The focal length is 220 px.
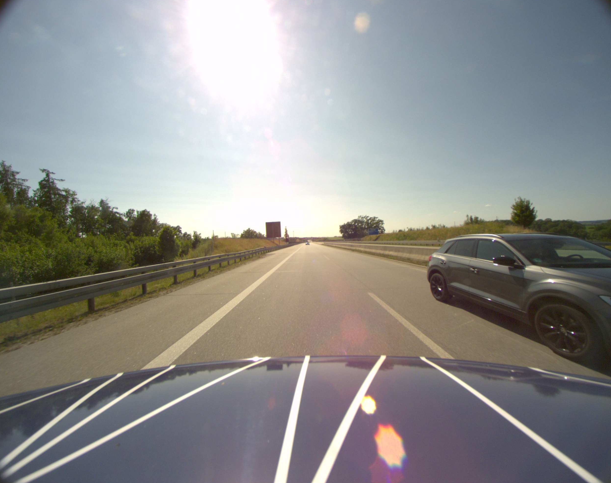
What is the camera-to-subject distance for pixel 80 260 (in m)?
30.8

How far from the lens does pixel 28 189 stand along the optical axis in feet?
219

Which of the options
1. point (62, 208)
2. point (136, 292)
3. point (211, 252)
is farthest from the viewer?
point (62, 208)

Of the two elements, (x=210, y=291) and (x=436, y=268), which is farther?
(x=210, y=291)

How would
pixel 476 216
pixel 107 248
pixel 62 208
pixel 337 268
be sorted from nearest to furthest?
pixel 337 268 < pixel 107 248 < pixel 476 216 < pixel 62 208

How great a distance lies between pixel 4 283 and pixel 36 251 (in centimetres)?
675

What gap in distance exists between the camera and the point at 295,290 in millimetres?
7588

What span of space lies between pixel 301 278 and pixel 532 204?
129 feet

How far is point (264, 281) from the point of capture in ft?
31.6

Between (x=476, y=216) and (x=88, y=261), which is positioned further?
(x=476, y=216)

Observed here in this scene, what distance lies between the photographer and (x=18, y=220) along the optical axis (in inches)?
1777

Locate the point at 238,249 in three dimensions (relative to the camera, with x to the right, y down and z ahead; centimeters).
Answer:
(-983, 115, 3257)

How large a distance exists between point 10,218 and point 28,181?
39.1 m

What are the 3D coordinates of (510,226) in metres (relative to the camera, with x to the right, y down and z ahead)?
(28.55, -2.07, 30.99)

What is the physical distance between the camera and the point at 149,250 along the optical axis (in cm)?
4159

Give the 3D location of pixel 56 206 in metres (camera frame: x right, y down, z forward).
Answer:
(-77.11, -10.71, 70.08)

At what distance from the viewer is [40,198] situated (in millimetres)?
77727

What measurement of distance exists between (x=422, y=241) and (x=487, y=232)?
9.91m

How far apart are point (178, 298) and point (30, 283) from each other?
2814 cm

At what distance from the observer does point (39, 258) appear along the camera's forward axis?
2383 centimetres

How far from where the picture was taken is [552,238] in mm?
28056

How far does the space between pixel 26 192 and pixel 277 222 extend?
3024 inches
